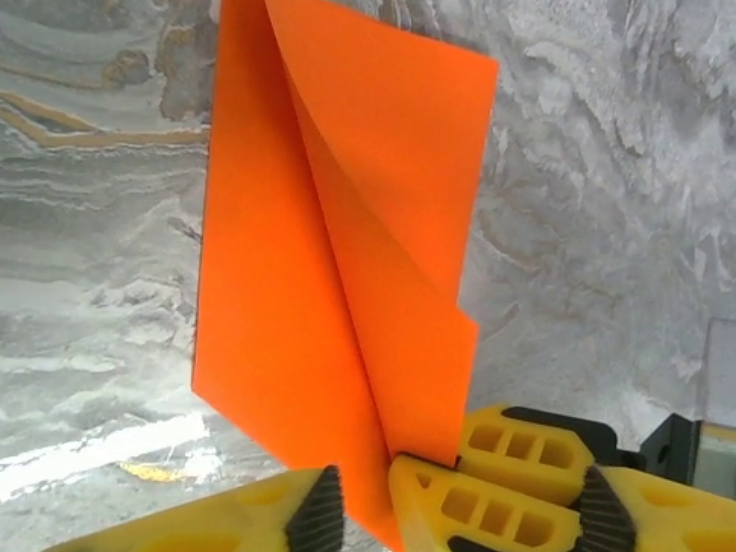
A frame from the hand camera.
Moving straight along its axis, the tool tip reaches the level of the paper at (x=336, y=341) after 0.079 m.
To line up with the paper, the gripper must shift left.
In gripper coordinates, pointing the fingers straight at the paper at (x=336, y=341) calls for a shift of 0.036 m to the left and 0.020 m down.
